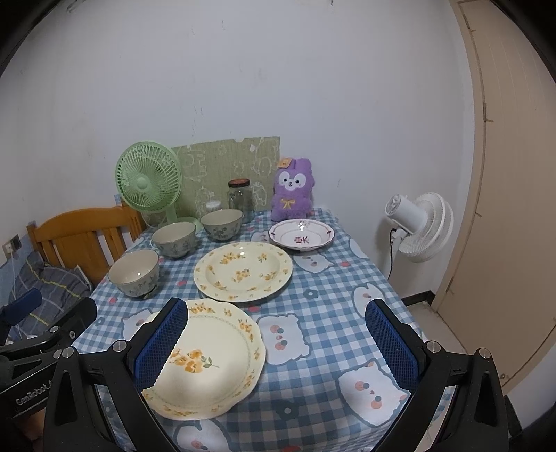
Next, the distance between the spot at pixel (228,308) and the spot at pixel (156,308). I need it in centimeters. 16.8
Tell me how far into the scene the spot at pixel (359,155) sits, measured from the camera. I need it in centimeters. 73.6
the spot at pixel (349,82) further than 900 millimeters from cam no
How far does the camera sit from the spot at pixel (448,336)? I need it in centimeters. 90.7
